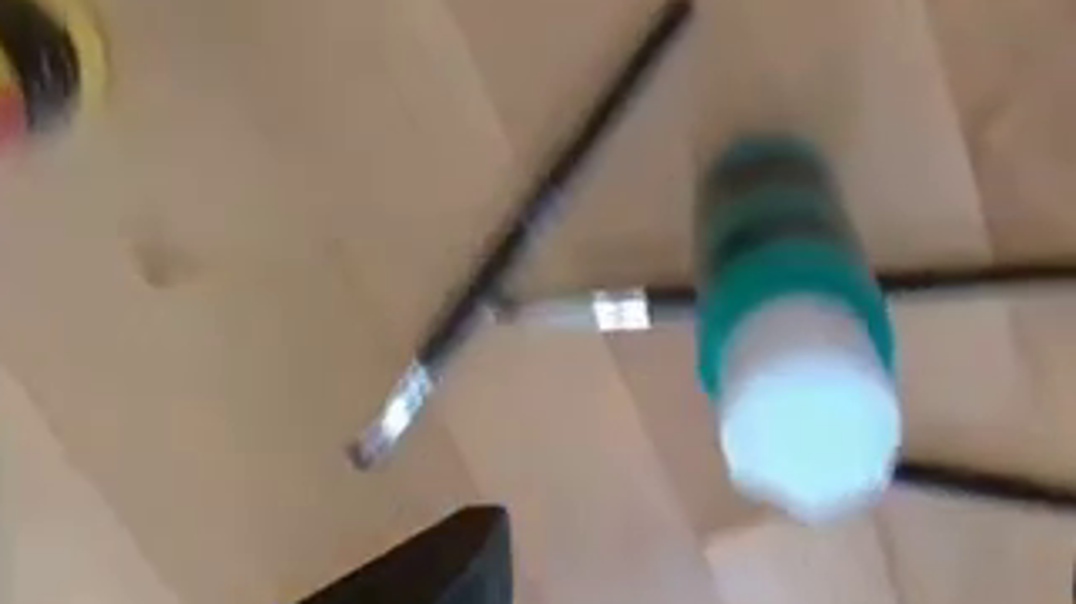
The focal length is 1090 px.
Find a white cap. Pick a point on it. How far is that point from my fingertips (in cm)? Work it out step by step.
Where the fingertips would meet: pixel (807, 556), depth ~ 10.9 cm
White cap: pixel (809, 407), depth ~ 16.1 cm
Forward = object depth - fingertip depth = 16.1 - 10.9 = 5.2 cm
Right of the fingertips ~ 0.5 cm
Down from the fingertips ~ -1.3 cm
Distance = sqrt(forward**2 + right**2 + down**2) = sqrt(5.2**2 + 0.5**2 + (-1.3)**2) = 5.4 cm
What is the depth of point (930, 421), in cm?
27.8
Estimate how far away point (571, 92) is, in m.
0.24
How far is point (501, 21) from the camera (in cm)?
23.0
